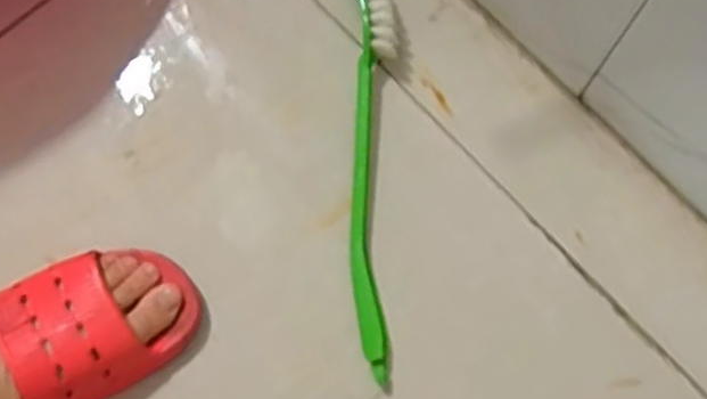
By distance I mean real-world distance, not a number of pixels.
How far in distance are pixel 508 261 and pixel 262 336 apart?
19.6 cm

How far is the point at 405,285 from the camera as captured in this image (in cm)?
63.8

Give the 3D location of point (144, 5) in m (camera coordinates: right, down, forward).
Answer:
(-0.181, -0.168, 0.711)

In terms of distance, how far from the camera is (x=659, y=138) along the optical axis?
0.619 metres

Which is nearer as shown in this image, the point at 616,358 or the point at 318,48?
the point at 616,358

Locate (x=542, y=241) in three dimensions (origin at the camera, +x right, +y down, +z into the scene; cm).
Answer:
(14.7, 3.2, 64.3)

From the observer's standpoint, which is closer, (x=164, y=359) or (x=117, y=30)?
(x=164, y=359)

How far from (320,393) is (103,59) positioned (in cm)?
33.3

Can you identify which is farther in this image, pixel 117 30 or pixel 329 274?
pixel 117 30

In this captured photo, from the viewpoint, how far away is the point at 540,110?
2.180 feet

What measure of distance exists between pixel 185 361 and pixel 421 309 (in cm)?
18.2

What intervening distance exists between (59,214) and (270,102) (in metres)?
0.190

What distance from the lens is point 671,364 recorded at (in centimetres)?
61.9

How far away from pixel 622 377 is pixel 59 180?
0.463 m

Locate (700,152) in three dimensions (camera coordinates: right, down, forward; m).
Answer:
(0.242, -0.033, 0.570)

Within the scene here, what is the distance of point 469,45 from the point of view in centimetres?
68.3

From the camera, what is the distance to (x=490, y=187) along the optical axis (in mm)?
659

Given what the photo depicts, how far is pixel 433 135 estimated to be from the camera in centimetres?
67.3

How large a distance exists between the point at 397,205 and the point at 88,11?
12.45 inches

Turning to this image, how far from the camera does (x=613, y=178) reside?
0.650 m

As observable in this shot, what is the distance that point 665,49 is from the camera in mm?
520
